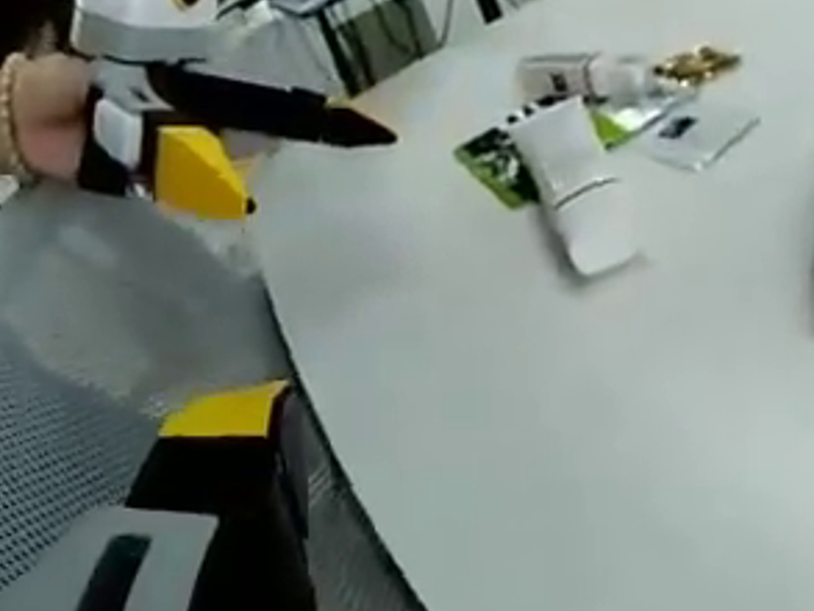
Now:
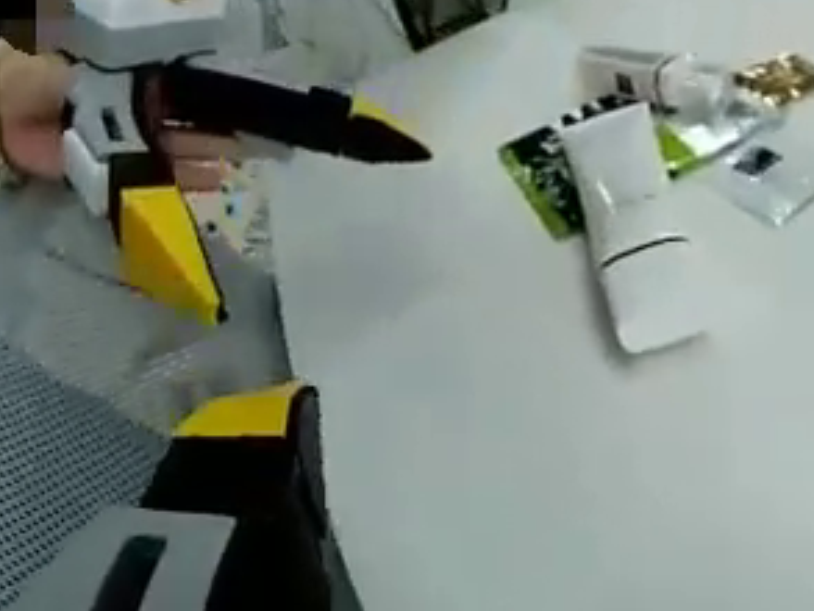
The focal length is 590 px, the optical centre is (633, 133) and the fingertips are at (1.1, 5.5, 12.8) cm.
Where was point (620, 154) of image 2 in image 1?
[562, 135]
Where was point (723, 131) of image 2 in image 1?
[648, 110]
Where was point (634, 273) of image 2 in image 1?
[581, 210]
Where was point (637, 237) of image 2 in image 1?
[581, 181]
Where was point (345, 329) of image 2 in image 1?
[333, 303]
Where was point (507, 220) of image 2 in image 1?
[466, 202]
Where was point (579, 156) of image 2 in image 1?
[525, 143]
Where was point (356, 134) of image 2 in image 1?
[333, 124]
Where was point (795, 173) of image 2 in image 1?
[711, 131]
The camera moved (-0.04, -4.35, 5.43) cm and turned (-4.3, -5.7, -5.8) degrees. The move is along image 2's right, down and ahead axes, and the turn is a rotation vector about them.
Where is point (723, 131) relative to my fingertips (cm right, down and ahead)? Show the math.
In image 1: (648, 110)
Lens distortion: small
Without the rotation = (648, 110) rotated by (4.3, 5.7, 5.8) degrees = (712, 70)
Parallax in y = 70 − 131 = -61 px
Pixels from centre = 70 − 133 = -63 px
Depth = (focal length × move down − pixels from centre × move ahead) / parallax = (590 × (-4.35) − (-63) × 5.43) / (-61) = (-2566.5 − (-342.09)) / (-61) = -2224.41 / (-61) = 36.5 cm
Right of the camera = (x − centre x) × depth / focal length = (723 − 633) × 36.5 / 590 = 5.6 cm
Down from the camera = (y − centre y) × depth / focal length = (131 − 133) × 36.5 / 590 = -0.1 cm
From the fingertips = (right, down, depth) − fingertips = (5.6, -0.1, 36.5) − (1.1, 5.5, 12.8) = (4.5, -5.6, 23.7) cm
Between the fingers? no
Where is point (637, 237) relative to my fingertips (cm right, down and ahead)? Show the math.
In image 1: (581, 181)
Lens distortion: small
Without the rotation = (581, 181) rotated by (4.3, 5.7, 5.8) degrees = (638, 134)
Parallax in y = 134 − 237 = -103 px
Pixels from centre = 134 − 133 = 1 px
Depth = (focal length × move down − pixels from centre × move ahead) / parallax = (590 × (-4.35) − 1 × 5.43) / (-103) = (-2566.5 − 5.43) / (-103) = -2571.93 / (-103) = 25.0 cm
Right of the camera = (x − centre x) × depth / focal length = (637 − 633) × 25.0 / 590 = 0.2 cm
Down from the camera = (y − centre y) × depth / focal length = (237 − 133) × 25.0 / 590 = 4.4 cm
From the fingertips = (right, down, depth) − fingertips = (0.2, 4.4, 25.0) − (1.1, 5.5, 12.8) = (-0.9, -1.1, 12.2) cm
Between the fingers? no
